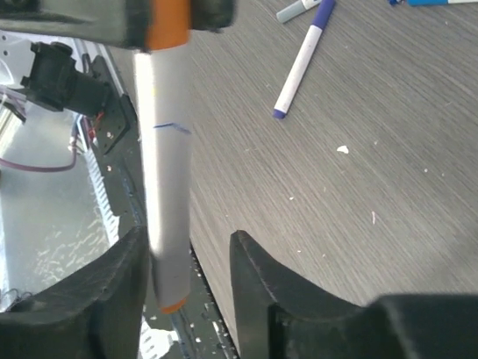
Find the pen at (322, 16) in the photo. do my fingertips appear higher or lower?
lower

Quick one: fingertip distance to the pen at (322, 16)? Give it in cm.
30.6

